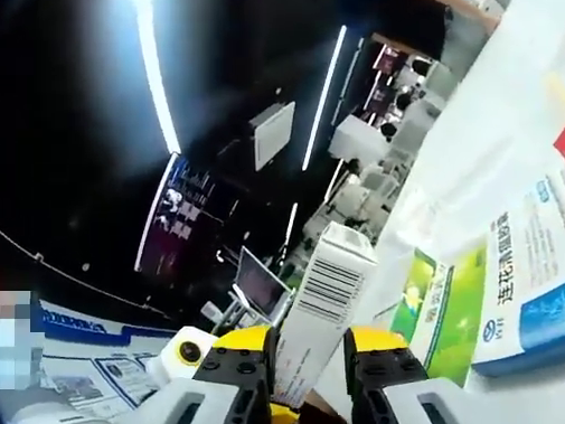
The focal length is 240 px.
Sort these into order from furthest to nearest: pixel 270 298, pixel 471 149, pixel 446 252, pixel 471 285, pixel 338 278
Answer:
pixel 270 298, pixel 471 149, pixel 446 252, pixel 471 285, pixel 338 278

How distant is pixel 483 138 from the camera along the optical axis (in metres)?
0.29

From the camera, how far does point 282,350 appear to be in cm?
9.9

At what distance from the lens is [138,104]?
1806 mm

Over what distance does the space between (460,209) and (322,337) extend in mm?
314

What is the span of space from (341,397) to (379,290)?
246 millimetres

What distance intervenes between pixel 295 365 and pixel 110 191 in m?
2.74

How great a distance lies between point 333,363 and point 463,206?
0.37 metres

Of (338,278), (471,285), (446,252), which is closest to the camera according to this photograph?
(338,278)

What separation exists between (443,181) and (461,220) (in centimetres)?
20.6

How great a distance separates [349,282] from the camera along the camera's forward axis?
0.09 metres

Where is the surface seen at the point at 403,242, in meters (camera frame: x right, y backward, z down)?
(0.275, -0.486, 0.068)

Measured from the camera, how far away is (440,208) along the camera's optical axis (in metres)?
0.37

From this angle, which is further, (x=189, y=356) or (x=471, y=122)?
(x=471, y=122)

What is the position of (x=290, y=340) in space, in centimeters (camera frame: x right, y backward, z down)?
(0.3, -9.9, 6.0)

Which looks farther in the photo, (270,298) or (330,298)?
(270,298)

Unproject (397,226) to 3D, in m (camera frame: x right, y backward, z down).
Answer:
(0.323, -0.607, 0.039)

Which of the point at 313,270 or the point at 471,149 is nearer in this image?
the point at 313,270

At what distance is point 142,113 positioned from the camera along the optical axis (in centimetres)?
191.1

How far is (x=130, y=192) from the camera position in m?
2.30

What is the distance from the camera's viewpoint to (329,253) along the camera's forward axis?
0.09 meters

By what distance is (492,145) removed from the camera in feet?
0.81

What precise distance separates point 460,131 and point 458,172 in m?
0.20
